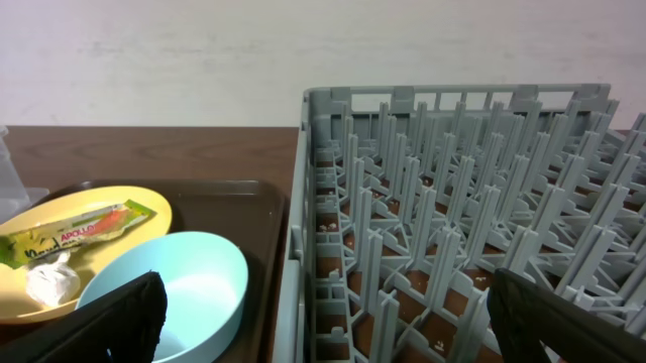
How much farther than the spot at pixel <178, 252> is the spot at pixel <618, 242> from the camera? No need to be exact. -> About 48 millimetres.
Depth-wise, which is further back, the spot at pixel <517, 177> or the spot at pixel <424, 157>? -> The more distant is the spot at pixel <424, 157>.
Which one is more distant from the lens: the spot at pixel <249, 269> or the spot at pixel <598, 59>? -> Farther: the spot at pixel <598, 59>
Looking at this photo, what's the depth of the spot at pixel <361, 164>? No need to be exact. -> Looks like 313 millimetres.
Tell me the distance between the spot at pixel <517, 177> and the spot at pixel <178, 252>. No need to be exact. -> Just about 332 millimetres.
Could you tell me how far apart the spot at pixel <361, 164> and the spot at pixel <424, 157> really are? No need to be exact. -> 169 millimetres or so.
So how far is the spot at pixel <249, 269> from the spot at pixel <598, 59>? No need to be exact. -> About 625 millimetres, straight-line.
